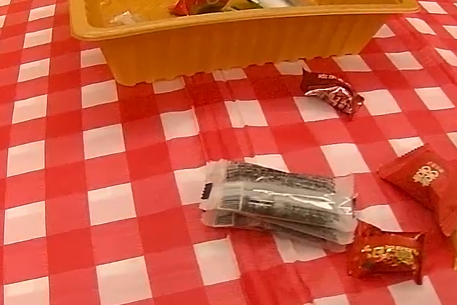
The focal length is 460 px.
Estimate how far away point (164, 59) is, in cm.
32.3
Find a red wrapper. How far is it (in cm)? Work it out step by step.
Position in the image: (331, 89)
Opposite edges: (302, 77), (361, 105)
Size in pixels = sqrt((361 - 302)**2 + (105 - 77)**2) = 65 px
True size ~ 5.1 cm
Distance from the camera = focal length * true size / size in pixels = 460 * 5.1 / 65 = 36.1 cm
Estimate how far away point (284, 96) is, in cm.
34.6
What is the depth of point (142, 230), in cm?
26.3
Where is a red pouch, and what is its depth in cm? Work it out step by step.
Position in the image: (376, 251)
Opposite edges: (349, 248), (423, 256)
Size in pixels = sqrt((423 - 349)**2 + (256 - 248)**2) = 74 px
True size ~ 4.3 cm
Distance from the camera = focal length * true size / size in pixels = 460 * 4.3 / 74 = 26.7 cm
